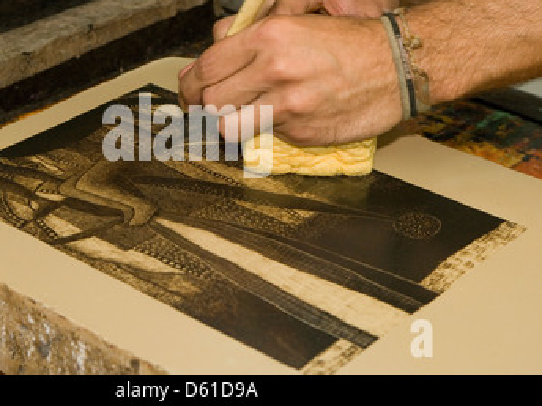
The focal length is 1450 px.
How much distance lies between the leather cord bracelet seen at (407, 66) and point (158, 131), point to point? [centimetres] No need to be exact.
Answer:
15 centimetres
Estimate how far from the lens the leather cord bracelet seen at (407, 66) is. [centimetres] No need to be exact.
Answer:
77 centimetres
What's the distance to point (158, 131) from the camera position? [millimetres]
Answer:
839 millimetres
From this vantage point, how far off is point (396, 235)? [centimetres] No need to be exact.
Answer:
75 centimetres
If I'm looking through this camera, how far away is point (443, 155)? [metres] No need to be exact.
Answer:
0.82 metres
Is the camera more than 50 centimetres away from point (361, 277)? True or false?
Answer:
true
